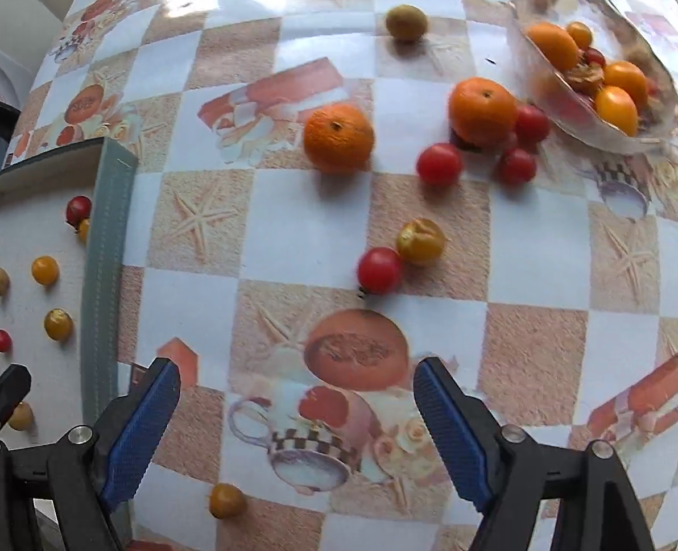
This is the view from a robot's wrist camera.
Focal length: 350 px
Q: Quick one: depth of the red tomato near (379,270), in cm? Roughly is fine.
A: about 16cm
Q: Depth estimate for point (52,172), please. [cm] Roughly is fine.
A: about 20cm
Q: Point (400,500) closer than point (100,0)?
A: yes
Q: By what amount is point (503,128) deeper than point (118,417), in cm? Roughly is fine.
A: about 8cm
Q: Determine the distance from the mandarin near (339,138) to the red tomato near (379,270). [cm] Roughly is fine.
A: about 7cm
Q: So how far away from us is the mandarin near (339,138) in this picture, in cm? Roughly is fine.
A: about 16cm
